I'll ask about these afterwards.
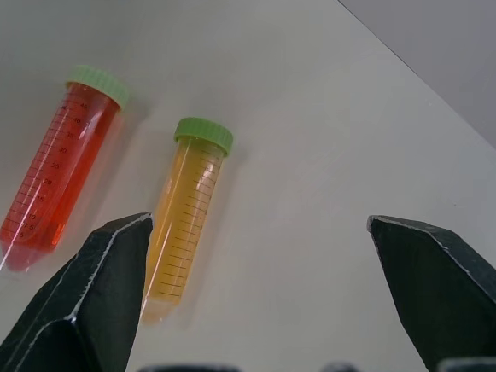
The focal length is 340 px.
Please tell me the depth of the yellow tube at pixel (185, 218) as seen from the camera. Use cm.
About 19.2 centimetres.

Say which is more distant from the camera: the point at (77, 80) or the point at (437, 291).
The point at (77, 80) lies farther out.

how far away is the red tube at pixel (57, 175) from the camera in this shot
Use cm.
The red tube at pixel (57, 175) sits about 17.5 centimetres away.

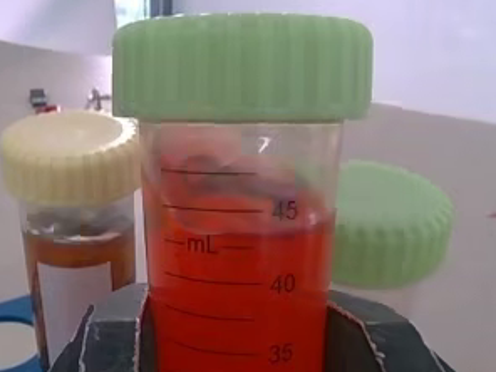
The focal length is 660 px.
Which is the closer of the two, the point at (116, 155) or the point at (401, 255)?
Should be the point at (401, 255).

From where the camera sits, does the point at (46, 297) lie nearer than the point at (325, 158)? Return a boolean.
False

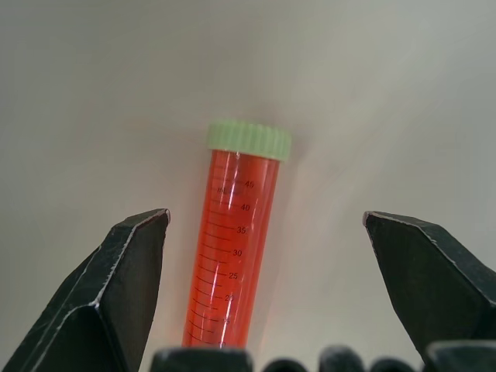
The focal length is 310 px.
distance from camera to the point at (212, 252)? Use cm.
13.0 centimetres.

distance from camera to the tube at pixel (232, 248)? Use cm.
That's 12.9 centimetres.

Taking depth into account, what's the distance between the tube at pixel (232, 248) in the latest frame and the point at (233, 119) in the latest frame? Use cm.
Straight line: 5.9 centimetres.

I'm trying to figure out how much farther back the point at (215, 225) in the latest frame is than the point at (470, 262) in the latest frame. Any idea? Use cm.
It's 6.5 centimetres farther away.

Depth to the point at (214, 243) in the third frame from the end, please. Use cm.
The camera is 20.9 centimetres from the point at (214, 243) in the third frame from the end.

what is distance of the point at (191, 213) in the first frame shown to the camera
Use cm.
The point at (191, 213) in the first frame shown sits about 19.4 centimetres away.

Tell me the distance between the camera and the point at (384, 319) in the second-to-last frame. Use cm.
8.4 centimetres or so.

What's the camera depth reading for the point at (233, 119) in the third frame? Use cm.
It's roughly 14.3 centimetres from the lens.

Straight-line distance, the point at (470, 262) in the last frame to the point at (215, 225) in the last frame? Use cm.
Close to 8.9 centimetres.

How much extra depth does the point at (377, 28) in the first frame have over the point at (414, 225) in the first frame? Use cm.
Approximately 19.6 centimetres.

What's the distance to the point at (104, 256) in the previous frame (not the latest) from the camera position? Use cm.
16.6 centimetres or so.

